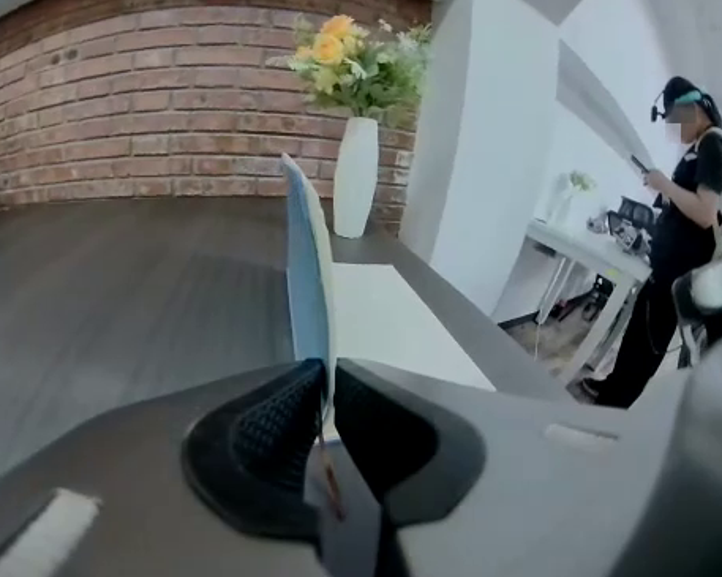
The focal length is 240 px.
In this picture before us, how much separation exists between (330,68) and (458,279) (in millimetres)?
696

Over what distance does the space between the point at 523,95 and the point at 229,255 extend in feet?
2.813

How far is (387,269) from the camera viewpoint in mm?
334

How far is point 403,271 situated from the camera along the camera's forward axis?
34.6 centimetres

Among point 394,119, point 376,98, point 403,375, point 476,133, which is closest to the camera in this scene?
point 403,375

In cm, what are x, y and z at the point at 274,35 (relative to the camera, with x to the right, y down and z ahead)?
(-19.7, -63.1, 37.0)

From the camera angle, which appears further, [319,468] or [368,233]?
[368,233]

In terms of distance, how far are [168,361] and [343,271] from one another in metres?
0.222

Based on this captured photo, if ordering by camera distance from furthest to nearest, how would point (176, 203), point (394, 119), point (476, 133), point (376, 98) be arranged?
1. point (394, 119)
2. point (476, 133)
3. point (176, 203)
4. point (376, 98)

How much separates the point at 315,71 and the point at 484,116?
0.479 m

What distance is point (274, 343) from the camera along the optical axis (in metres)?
0.193

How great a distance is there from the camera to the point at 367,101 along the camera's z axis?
0.305m

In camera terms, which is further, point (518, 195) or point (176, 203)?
point (518, 195)

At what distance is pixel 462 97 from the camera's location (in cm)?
46.8

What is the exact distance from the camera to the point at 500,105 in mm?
495

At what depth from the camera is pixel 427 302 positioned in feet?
0.940

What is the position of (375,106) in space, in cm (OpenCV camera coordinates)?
(3.1, -28.0, 30.8)

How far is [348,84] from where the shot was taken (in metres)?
0.264

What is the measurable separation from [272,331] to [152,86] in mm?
703

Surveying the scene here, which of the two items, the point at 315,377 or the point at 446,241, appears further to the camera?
the point at 446,241

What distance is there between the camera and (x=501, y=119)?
0.519 meters

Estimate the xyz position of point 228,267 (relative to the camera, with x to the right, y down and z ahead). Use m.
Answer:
(-0.168, -0.023, 0.273)

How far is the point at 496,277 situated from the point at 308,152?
777 millimetres
